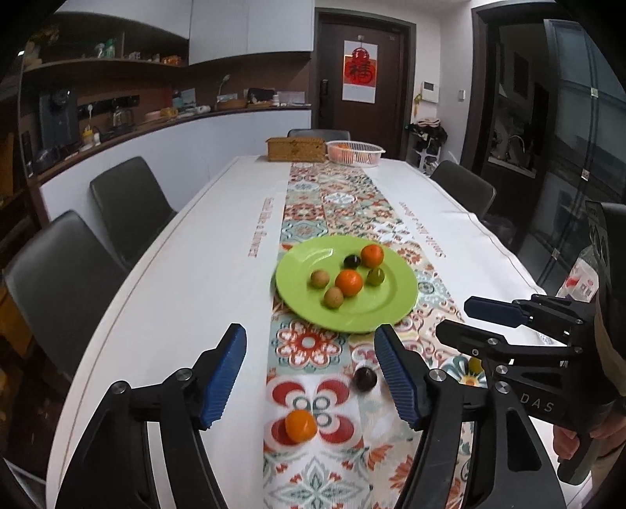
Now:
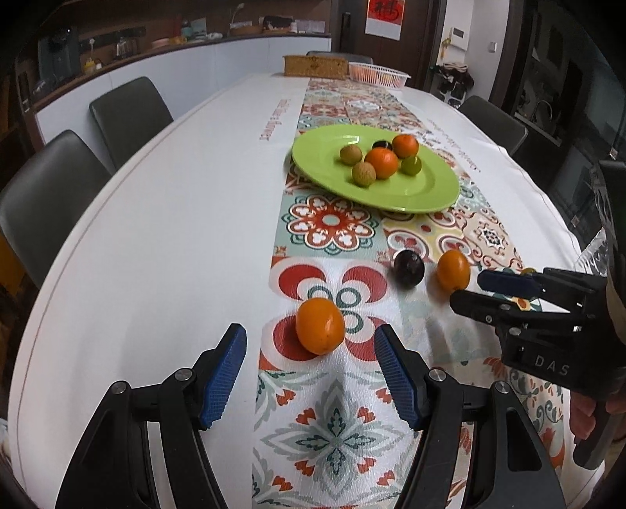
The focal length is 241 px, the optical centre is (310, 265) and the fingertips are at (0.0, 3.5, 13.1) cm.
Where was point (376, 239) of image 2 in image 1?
[342, 355]
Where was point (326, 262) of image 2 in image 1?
[305, 378]
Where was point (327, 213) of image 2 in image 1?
[305, 336]
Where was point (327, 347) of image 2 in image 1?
[307, 438]
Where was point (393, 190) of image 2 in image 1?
[359, 308]
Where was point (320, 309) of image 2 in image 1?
[299, 417]
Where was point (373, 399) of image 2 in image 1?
[340, 467]
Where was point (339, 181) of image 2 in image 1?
[313, 306]
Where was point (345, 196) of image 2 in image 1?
[318, 323]
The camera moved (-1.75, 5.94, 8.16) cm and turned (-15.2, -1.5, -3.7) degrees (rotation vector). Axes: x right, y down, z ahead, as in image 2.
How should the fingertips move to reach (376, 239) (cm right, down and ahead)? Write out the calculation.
Same point in image 1: (342, 355)
Lens distortion: too large to triangulate
Depth by eye ≈ 21.2 cm
Right of the camera ≈ 6.0 cm
Down from the camera ≈ -2.4 cm
From the fingertips = (right, down, depth) - fingertips = (6.0, -2.4, 21.2) - (0.0, 3.5, 13.1) = (6.0, -5.9, 8.1) cm
Between the fingers? no
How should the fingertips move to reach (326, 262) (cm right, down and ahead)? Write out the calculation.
Same point in image 1: (305, 378)
Lens distortion: too large to triangulate
Depth by eye ≈ 19.4 cm
Right of the camera = (x - centre x) * depth / focal length = (326 - 310) * 19.4 / 241 = 1.3 cm
Down from the camera = (y - centre y) * depth / focal length = (262 - 265) * 19.4 / 241 = -0.2 cm
From the fingertips = (right, down, depth) - fingertips = (1.3, -0.2, 19.4) - (0.0, 3.5, 13.1) = (1.3, -3.7, 6.3) cm
Between the fingers? no
